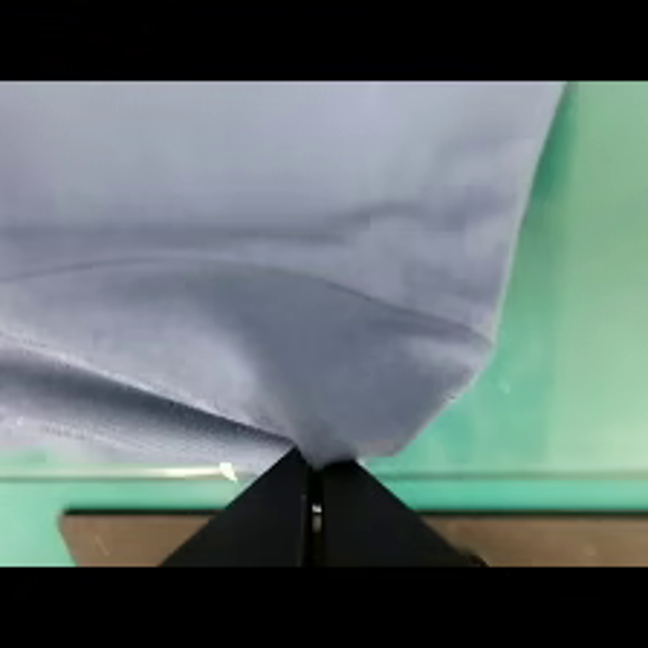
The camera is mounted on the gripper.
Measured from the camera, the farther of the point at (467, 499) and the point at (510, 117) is the point at (467, 499).
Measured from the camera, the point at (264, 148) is 20.2 cm away.
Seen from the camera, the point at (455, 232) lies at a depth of 21.1 cm.
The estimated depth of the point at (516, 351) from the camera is 23.3 cm.
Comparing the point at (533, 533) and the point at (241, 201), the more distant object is the point at (533, 533).
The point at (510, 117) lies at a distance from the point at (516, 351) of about 8.2 cm.
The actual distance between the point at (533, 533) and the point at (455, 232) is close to 14.3 cm.
